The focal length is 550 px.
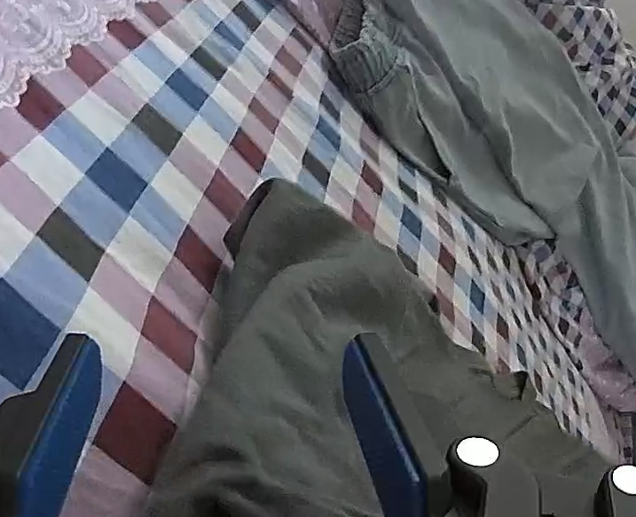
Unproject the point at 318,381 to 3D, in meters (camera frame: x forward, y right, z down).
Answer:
(0.208, 0.001, 0.048)

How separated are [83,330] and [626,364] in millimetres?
893

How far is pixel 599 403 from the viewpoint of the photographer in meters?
0.790

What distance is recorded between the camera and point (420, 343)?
0.294m

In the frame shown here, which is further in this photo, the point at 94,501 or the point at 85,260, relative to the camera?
the point at 85,260

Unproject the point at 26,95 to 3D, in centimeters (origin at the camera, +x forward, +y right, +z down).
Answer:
(19.8, -12.1, -6.8)

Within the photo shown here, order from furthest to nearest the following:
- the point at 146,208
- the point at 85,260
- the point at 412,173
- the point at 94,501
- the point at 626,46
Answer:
the point at 626,46
the point at 412,173
the point at 146,208
the point at 85,260
the point at 94,501

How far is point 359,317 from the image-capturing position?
10.02 inches

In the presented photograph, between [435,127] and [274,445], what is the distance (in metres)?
0.438

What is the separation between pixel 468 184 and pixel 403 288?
1.095ft

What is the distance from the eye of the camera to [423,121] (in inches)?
20.47

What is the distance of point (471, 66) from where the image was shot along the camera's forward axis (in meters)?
0.589

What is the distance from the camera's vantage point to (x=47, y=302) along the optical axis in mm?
152

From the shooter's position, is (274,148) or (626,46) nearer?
(274,148)

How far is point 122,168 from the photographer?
22.4 centimetres

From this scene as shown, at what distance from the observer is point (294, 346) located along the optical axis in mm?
208

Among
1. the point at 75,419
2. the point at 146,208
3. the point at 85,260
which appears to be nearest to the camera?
the point at 75,419

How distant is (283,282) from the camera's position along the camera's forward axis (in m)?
0.222

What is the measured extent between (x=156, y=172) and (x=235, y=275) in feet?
0.200

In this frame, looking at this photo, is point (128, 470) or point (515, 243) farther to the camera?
point (515, 243)

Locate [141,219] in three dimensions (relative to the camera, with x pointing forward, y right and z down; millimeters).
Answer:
(217, -73, -16)

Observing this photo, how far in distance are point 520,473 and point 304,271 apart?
16.4 cm

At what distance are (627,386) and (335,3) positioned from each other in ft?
2.490
